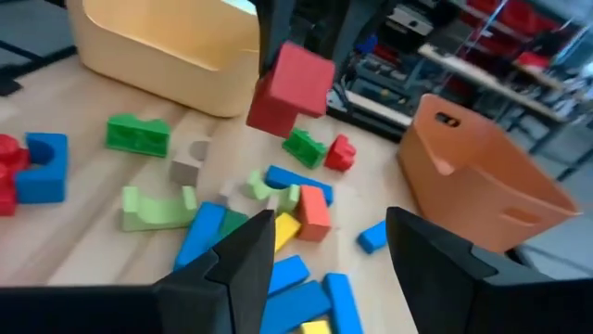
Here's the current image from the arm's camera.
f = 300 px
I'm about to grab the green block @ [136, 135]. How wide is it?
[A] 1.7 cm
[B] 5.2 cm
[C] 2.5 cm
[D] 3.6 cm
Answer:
[D]
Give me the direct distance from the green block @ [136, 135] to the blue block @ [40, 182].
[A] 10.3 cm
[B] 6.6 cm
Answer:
[A]
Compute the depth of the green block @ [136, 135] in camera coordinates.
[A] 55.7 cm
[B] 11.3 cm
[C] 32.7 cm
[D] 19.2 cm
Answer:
[C]
